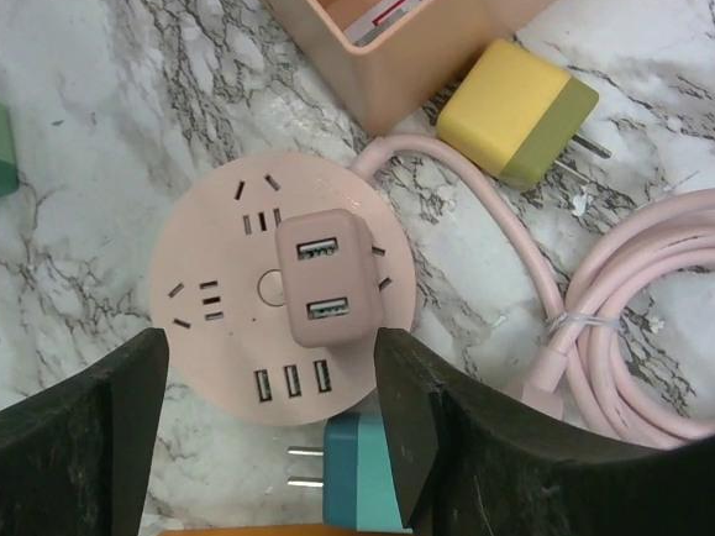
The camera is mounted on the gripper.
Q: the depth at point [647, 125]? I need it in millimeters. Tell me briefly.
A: From the lens, point [647, 125] is about 227 millimeters away.
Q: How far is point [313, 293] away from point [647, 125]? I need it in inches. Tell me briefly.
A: The distance separating point [313, 293] and point [647, 125] is roughly 6.2 inches.
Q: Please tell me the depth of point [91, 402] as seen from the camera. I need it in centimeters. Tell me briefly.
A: From where the picture was taken, point [91, 402] is about 8.8 centimeters away.
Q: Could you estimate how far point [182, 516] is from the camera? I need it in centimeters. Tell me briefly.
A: Seen from the camera, point [182, 516] lies at a depth of 23.8 centimeters.
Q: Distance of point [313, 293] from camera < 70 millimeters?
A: Nope.
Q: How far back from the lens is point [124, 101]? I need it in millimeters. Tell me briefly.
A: Seen from the camera, point [124, 101] lies at a depth of 245 millimeters.
